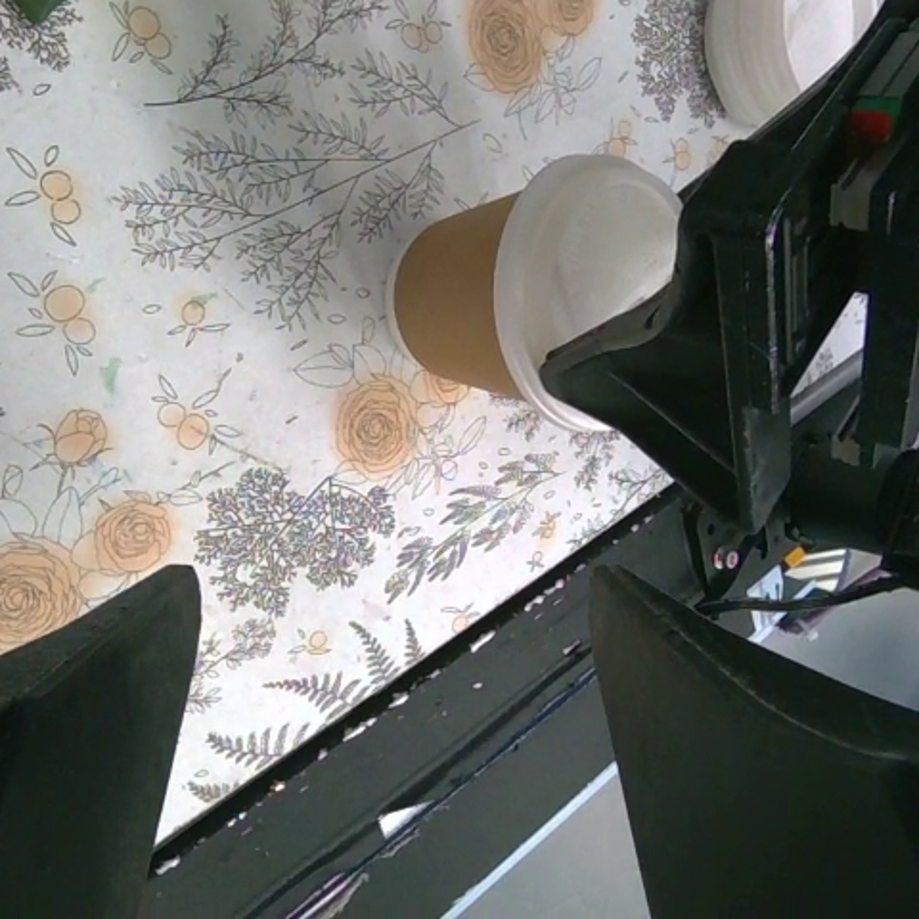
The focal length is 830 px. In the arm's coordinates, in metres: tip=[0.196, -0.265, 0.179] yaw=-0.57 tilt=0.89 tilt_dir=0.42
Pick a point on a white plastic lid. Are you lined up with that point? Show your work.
White plastic lid: pixel (588, 238)
Going straight down, the gripper lands at: (132, 457)
Gap right in the image ≈ 0.109 m
Gap up in the image ≈ 0.070 m
Image right, in the arm's axes = (cos(yaw), sin(yaw)) = (cos(-0.57), sin(-0.57)) = (0.842, -0.540)
Image up, in the arm's axes = (-sin(yaw), cos(yaw)) = (0.540, 0.842)
Move = gap right · image right + gap up · image up = 0.109 · (0.842, -0.540) + 0.070 · (0.540, 0.842) = (0.130, 0.000) m
Target = tip + move = (0.196, -0.265) + (0.130, 0.000) = (0.326, -0.265) m
Length of the move = √(0.130² + 0.000²) = 0.130 m
Lined up (within 0.02 m)? 0.130 ≥ 0.02, so no
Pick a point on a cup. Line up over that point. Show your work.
Cup: pixel (533, 267)
Going straight down, the gripper lands at: (132, 457)
Gap right in the image ≈ 0.090 m
Gap up in the image ≈ 0.061 m
Image right, in the arm's axes = (cos(yaw), sin(yaw)) = (cos(-0.57), sin(-0.57)) = (0.842, -0.540)
Image up, in the arm's axes = (-sin(yaw), cos(yaw)) = (0.540, 0.842)
Move = gap right · image right + gap up · image up = 0.090 · (0.842, -0.540) + 0.061 · (0.540, 0.842) = (0.109, 0.003) m
Target = tip + move = (0.196, -0.265) + (0.109, 0.003) = (0.305, -0.262) m
Length of the move = √(0.109² + 0.003²) = 0.109 m
Already lined up (within 0.02 m)? 0.109 ≥ 0.02, so no
